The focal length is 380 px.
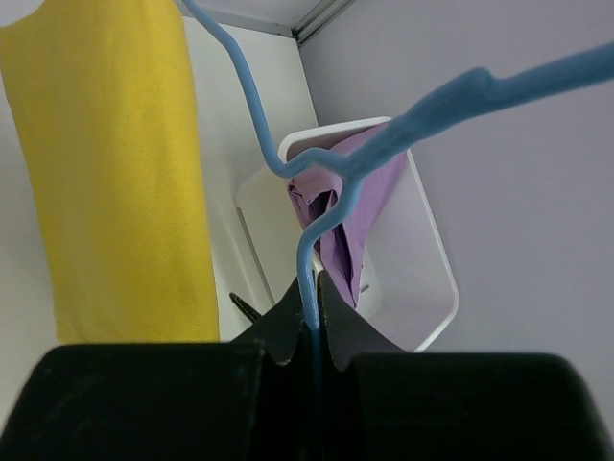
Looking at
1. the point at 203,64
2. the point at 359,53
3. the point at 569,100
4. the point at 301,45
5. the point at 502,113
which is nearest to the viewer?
the point at 569,100

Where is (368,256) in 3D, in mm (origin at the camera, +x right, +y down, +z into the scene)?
(108, 49, 715)

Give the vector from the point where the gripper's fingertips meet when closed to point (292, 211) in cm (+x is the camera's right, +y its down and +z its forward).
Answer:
(-2.4, -4.2, 29.5)

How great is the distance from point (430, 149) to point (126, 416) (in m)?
0.654

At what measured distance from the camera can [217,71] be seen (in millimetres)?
606

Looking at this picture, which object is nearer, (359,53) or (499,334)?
(499,334)

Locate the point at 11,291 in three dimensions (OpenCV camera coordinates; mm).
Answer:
(-315, 63, 389)

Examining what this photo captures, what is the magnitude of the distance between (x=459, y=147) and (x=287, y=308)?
567 millimetres

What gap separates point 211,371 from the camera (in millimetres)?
33

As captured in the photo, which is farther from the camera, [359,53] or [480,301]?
[359,53]

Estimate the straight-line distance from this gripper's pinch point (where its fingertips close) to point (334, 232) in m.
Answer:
0.261

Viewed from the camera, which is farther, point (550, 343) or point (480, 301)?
point (480, 301)

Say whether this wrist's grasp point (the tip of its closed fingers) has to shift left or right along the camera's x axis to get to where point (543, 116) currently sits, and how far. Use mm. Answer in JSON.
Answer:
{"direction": "right", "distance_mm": 311}

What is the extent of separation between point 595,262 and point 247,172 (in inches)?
20.10

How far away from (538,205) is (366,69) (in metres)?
0.381

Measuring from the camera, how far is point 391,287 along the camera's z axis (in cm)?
70.1

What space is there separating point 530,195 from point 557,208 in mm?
40

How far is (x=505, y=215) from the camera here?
0.562 m

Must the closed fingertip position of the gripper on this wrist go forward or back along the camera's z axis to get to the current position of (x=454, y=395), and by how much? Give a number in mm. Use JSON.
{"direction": "back", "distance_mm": 118}

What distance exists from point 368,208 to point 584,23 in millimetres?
347

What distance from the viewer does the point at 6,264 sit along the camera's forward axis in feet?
1.281

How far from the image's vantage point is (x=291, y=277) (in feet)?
1.652

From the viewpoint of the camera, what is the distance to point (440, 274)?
0.630 m

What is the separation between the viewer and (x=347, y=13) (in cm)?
69.8

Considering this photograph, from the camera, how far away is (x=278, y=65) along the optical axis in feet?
2.284

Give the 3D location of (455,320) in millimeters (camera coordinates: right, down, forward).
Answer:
(253, 157, 659)

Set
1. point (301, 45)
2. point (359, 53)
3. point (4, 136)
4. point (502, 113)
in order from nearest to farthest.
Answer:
1. point (4, 136)
2. point (502, 113)
3. point (359, 53)
4. point (301, 45)
